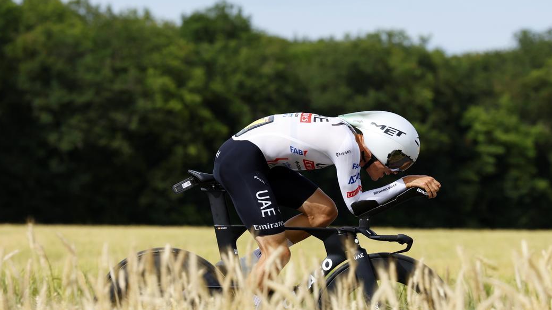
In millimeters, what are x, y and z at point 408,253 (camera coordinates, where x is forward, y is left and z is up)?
(27135, -2368, -1759)

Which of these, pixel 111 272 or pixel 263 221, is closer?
pixel 111 272

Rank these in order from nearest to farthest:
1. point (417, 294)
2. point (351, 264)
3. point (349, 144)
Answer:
point (351, 264) < point (417, 294) < point (349, 144)

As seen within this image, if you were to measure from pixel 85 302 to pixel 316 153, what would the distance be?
14.8 ft

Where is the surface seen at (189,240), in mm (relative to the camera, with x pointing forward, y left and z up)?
(37111, 2117, -2091)

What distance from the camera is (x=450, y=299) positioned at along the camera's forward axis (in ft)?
20.0

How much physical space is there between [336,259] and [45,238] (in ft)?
83.9

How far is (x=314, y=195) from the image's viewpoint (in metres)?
11.4

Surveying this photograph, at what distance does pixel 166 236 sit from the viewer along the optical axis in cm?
4068

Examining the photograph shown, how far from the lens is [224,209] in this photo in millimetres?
11449

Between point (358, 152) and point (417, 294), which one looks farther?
point (358, 152)

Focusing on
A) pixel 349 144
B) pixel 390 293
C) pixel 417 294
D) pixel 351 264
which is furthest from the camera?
pixel 349 144

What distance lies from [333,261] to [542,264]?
4630 millimetres

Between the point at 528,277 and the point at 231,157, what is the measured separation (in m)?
5.01

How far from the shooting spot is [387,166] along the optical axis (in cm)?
1069

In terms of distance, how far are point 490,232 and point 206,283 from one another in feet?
144

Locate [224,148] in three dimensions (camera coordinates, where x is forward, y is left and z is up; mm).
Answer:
(11144, 378, 51)

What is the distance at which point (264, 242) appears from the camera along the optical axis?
10719 millimetres

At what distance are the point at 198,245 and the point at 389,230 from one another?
1727 cm

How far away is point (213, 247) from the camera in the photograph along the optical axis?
3168 cm

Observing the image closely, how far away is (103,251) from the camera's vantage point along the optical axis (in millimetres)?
6631

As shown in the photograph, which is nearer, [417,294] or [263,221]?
[417,294]

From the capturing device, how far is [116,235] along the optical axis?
4104 cm
